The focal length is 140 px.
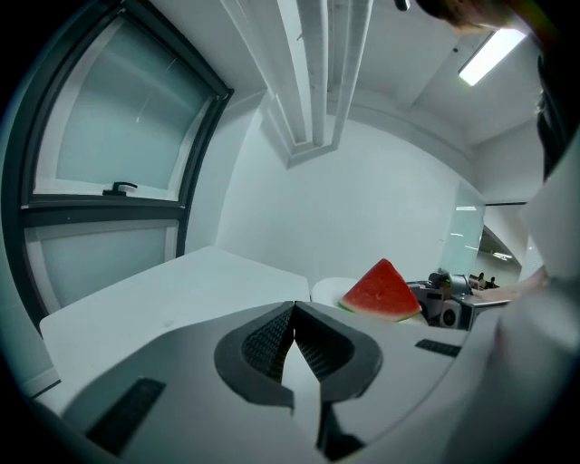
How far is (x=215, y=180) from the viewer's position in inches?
27.47

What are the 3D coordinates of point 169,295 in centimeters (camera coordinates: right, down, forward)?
(-34.8, 18.2, 29.6)

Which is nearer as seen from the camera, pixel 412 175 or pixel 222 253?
pixel 222 253

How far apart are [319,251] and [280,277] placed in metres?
0.978

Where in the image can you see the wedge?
(383, 293)

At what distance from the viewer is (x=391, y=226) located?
4.500ft

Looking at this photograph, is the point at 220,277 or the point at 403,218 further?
the point at 403,218

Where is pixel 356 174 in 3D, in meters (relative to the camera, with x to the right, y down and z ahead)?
(0.746, -0.665, 1.402)

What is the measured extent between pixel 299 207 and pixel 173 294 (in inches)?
54.81

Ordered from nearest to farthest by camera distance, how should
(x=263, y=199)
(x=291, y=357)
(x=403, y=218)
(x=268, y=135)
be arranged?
(x=291, y=357) < (x=268, y=135) < (x=263, y=199) < (x=403, y=218)

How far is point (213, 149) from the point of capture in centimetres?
68.4

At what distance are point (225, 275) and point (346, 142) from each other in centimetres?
179.3

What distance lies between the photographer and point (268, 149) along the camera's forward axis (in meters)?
0.986

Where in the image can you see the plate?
(327, 291)

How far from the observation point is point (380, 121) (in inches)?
50.95

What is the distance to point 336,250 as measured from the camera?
1.503m

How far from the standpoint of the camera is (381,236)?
1.404 meters

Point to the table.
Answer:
(153, 298)

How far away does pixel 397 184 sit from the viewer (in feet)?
4.333

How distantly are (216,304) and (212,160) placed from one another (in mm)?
765
